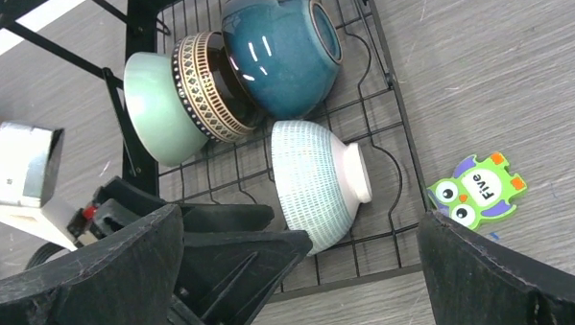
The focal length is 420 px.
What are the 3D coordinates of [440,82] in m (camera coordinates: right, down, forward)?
(0.142, -0.074, 0.379)

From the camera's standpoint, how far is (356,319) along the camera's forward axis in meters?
0.350

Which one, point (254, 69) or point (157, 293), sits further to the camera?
point (254, 69)

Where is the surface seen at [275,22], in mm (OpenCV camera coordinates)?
(-9, -111, 331)

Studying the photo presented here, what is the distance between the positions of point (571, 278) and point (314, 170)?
21.4 centimetres

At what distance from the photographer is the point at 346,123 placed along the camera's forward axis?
0.408m

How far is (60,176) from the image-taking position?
0.590m

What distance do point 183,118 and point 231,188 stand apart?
0.310 ft

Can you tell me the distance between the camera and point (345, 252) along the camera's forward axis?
37.0cm

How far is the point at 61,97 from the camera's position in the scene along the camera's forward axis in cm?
64.6

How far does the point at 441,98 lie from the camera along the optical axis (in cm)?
37.4

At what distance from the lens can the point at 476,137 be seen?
35.0 cm

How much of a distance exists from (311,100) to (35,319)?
1.005 feet

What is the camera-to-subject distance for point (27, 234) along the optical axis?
593 mm

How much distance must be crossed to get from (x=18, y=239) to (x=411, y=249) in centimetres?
53.9

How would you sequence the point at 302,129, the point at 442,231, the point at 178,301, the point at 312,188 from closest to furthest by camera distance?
1. the point at 442,231
2. the point at 178,301
3. the point at 312,188
4. the point at 302,129

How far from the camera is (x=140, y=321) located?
0.370 feet

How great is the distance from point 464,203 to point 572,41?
0.552ft

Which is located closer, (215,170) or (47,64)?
(215,170)

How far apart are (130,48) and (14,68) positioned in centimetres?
37.8

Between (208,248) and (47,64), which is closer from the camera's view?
(208,248)

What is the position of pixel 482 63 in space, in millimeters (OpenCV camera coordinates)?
(176, -89, 366)

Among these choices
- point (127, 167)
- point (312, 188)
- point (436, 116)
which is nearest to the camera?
point (312, 188)
